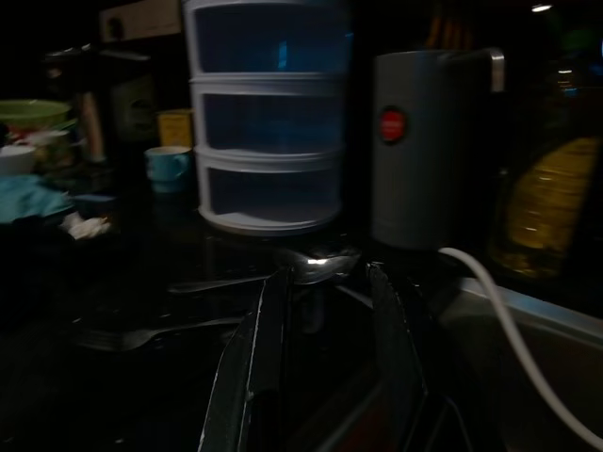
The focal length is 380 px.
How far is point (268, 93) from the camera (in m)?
0.47
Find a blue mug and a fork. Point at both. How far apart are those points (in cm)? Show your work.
Blue mug: pixel (168, 162), depth ≈ 70.7 cm
Fork: pixel (105, 341), depth ≈ 31.3 cm
Offset across the image ≈ 22.3 cm
Depth offset = 70.7 - 31.3 = 39.4 cm
Total distance = √(offset across the image² + depth offset²) = √(22.3² + 39.4²) = 45.3 cm
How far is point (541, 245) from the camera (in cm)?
43.5
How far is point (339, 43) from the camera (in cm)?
56.2
